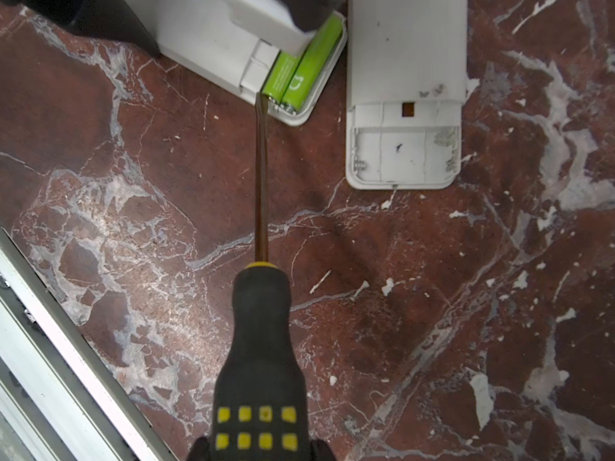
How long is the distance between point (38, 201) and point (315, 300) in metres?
0.164

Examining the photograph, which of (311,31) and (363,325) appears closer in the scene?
(311,31)

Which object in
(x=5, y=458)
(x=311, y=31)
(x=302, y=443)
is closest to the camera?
(x=302, y=443)

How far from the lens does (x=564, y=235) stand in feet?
0.654

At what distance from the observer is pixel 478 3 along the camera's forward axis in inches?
7.88

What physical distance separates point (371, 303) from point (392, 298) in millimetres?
11

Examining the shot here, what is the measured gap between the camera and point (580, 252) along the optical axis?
0.199 m

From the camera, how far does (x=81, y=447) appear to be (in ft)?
0.565

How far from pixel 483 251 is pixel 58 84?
0.809ft

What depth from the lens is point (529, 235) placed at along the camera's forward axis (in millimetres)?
198

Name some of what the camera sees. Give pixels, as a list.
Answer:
- screwdriver (259, 352)

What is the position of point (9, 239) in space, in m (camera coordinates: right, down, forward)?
(-0.175, 0.005, 0.179)

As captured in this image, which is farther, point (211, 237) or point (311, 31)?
point (211, 237)

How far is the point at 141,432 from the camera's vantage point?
17.6 centimetres

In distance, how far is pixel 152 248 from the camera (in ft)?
0.593

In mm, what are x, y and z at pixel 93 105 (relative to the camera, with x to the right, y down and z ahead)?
(-119, -65, 181)

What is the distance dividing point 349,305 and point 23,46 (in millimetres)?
226

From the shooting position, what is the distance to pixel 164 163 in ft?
0.601
